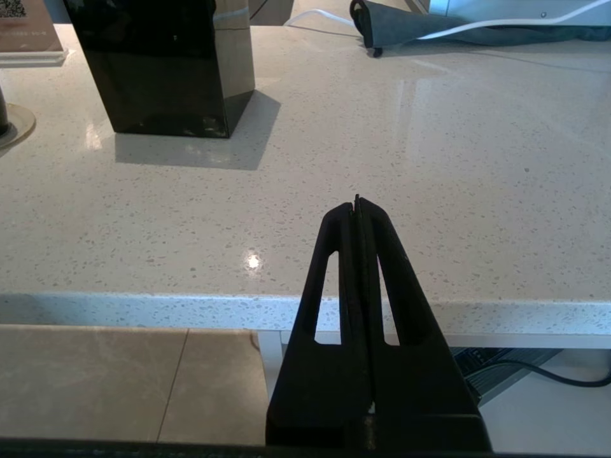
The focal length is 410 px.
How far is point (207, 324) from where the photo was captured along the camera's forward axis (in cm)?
31.6

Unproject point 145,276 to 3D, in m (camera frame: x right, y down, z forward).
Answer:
(-0.119, 0.036, 0.315)

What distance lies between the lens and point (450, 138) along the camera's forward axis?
45.3cm

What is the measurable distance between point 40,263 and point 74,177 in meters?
0.114

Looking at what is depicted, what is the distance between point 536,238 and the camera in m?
0.340

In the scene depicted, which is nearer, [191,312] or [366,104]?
[191,312]

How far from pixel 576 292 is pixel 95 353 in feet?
4.188

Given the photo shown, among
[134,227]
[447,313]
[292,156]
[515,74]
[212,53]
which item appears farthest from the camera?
[515,74]

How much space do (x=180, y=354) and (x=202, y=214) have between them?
0.969 m

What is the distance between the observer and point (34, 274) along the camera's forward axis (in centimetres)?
31.8

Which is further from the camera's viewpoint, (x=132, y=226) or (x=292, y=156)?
(x=292, y=156)

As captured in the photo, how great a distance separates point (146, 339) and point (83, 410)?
237 millimetres

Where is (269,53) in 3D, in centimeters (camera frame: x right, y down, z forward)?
(-5.2, -26.9, 63.4)

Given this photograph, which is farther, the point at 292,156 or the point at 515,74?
the point at 515,74

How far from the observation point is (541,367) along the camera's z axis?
1.095 meters

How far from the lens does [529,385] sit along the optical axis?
1108 millimetres

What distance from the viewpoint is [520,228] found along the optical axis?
0.349 m

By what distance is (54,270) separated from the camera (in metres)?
0.320

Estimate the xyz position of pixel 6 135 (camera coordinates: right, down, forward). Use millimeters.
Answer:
(-323, -102, 460)

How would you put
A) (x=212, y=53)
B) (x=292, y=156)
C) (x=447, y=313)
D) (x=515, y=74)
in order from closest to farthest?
1. (x=447, y=313)
2. (x=212, y=53)
3. (x=292, y=156)
4. (x=515, y=74)

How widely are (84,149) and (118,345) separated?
962 millimetres

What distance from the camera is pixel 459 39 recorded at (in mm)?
647

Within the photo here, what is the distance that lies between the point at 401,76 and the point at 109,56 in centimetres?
36.7
